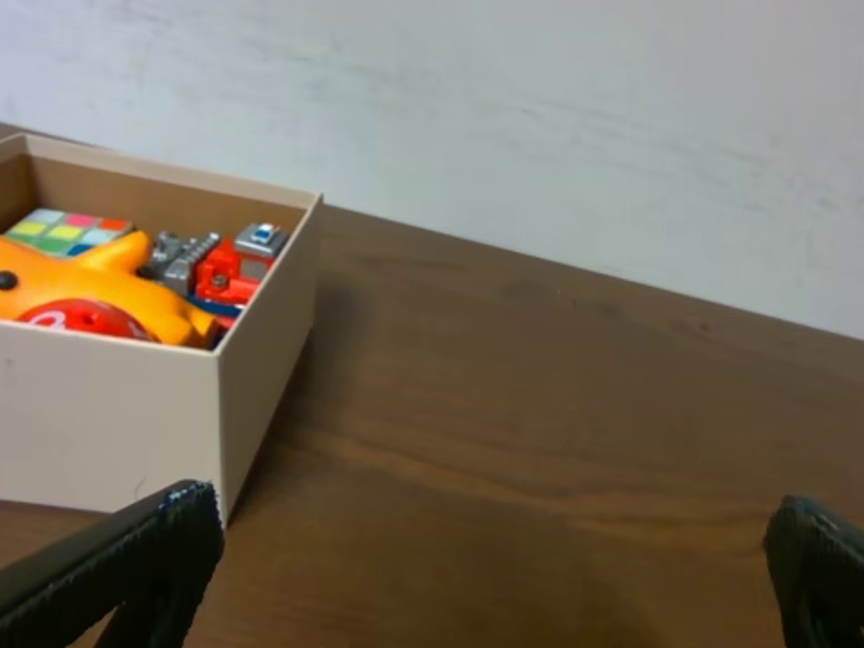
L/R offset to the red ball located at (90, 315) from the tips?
Left 171 millimetres
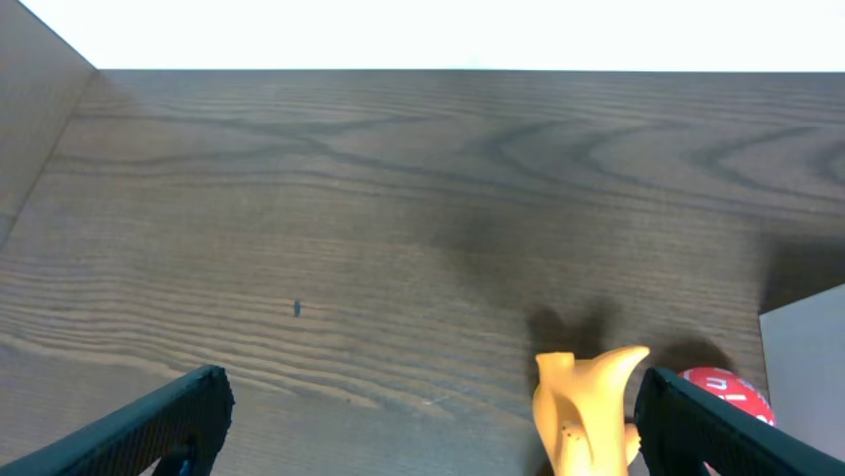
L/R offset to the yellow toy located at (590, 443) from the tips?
Right 100 millimetres
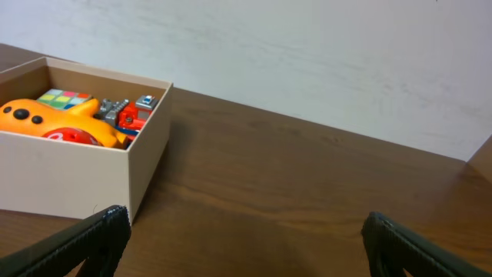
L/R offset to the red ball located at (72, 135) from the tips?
Left 178 millimetres
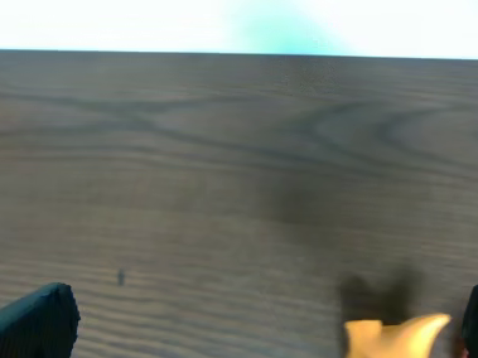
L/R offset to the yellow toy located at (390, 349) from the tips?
Right 90 millimetres
